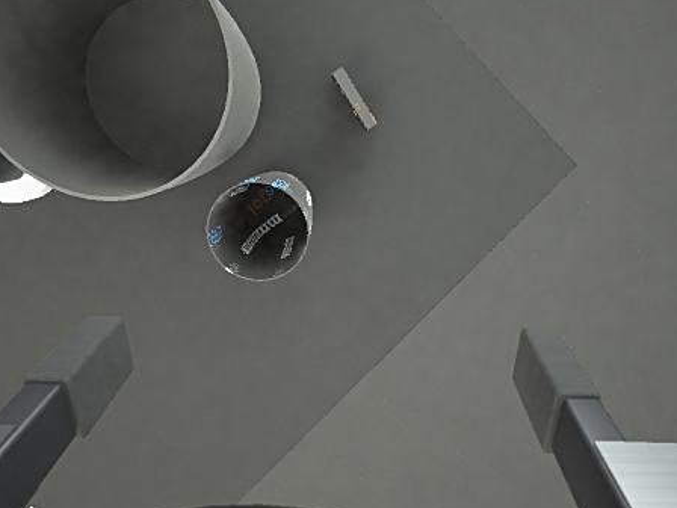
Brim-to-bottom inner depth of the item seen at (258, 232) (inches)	4.9
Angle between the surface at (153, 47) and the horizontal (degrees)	0
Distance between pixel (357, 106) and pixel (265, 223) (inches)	6.0
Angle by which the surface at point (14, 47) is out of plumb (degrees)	1
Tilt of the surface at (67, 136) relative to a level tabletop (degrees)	88
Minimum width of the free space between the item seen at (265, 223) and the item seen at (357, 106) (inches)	3.2
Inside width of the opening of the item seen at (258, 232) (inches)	3.0
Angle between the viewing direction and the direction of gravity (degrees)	15
